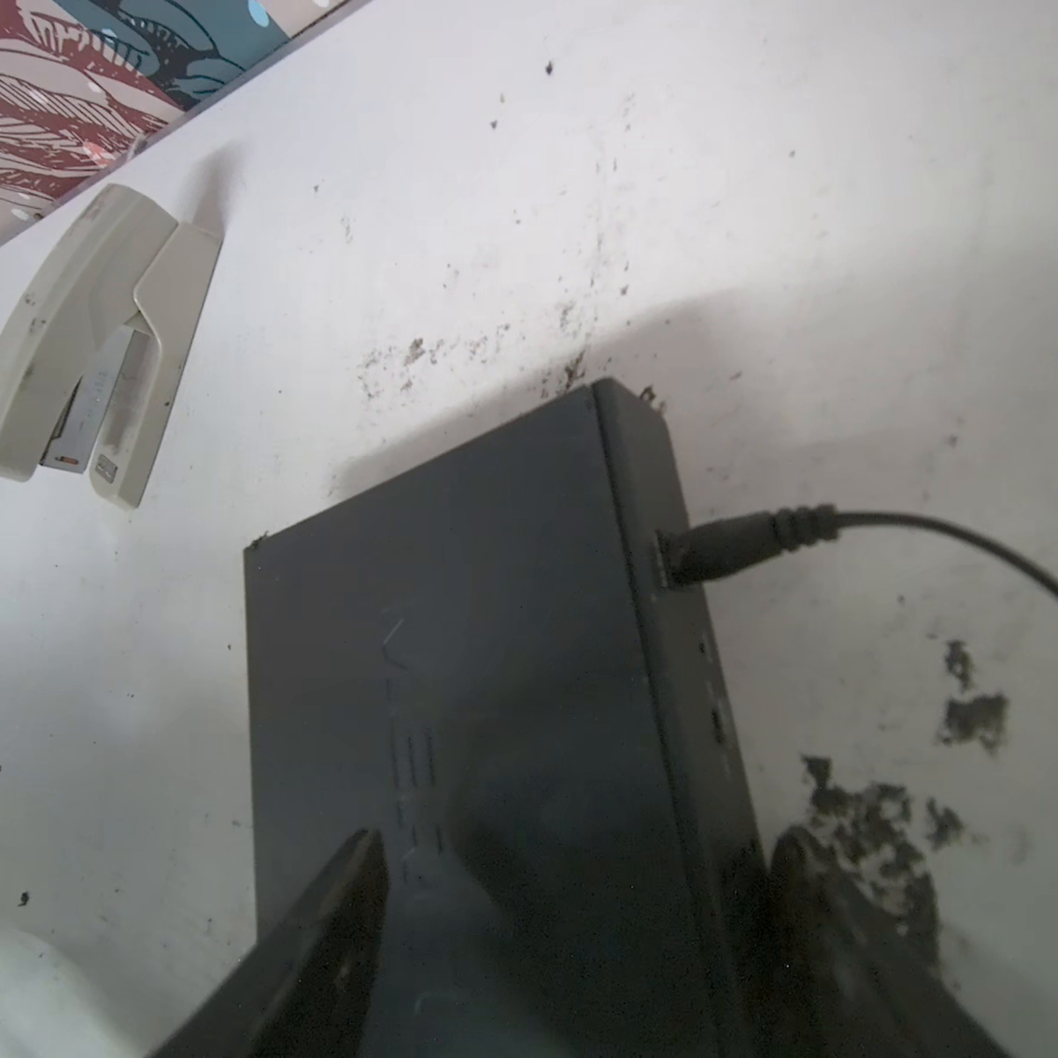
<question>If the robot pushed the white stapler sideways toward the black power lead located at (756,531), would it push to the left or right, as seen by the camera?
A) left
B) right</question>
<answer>B</answer>
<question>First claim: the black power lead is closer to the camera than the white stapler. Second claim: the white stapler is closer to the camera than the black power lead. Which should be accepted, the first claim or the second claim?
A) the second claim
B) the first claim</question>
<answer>B</answer>
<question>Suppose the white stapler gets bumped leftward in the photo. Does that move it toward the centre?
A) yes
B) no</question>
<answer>B</answer>
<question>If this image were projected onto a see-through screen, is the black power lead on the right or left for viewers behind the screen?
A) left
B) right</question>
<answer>A</answer>
